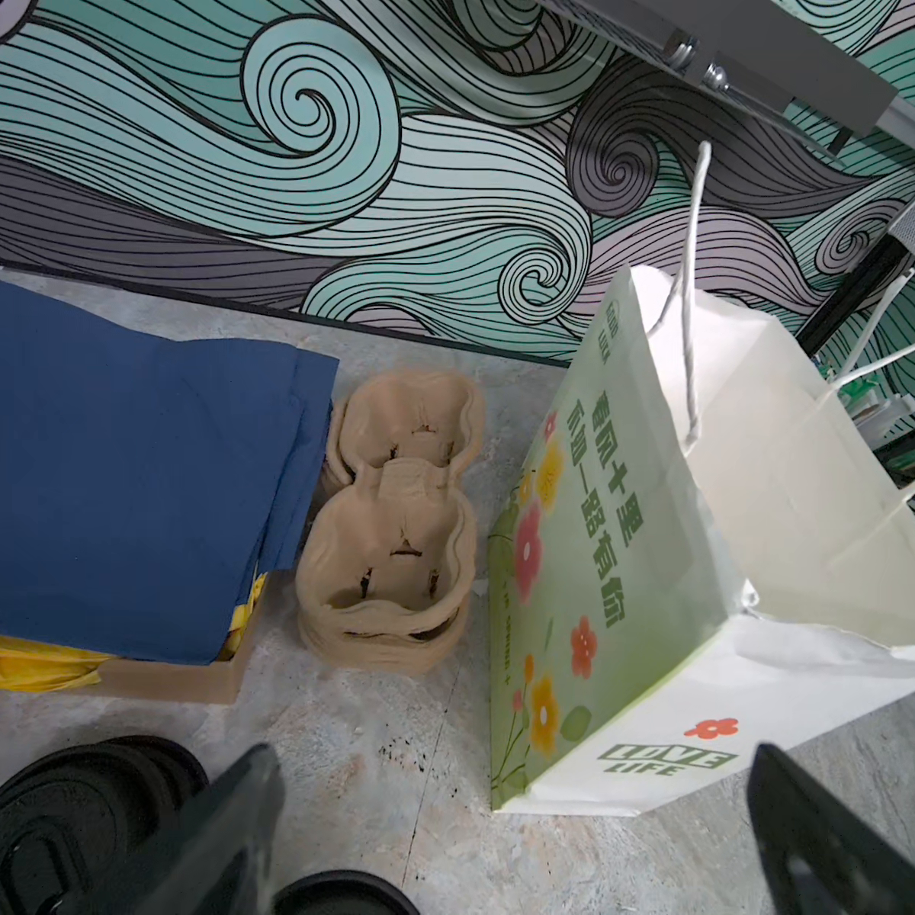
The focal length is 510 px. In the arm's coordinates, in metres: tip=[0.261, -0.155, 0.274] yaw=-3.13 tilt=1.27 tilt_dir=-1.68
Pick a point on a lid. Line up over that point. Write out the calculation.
Lid: pixel (325, 884)
Spot straight below the gripper: (363, 899)
Gap right in the picture ≈ -0.015 m
Gap up in the picture ≈ 0.003 m
Picture right, in the arm's axes = (cos(yaw), sin(yaw)) = (cos(-3.13), sin(-3.13)) = (-1.000, -0.012)
Picture up, in the arm's axes = (-sin(yaw), cos(yaw)) = (0.012, -1.000)
Move = gap right × picture right + gap up × picture up = -0.015 × (-1.000, -0.012) + 0.003 × (0.012, -1.000) = (0.015, -0.003) m
Goal = tip + move = (0.261, -0.155) + (0.015, -0.003) = (0.276, -0.158) m
Length of the move = √(0.015² + (-0.003)²) = 0.015 m
Already lined up (within 0.02 m)? 0.015 < 0.02, so yes
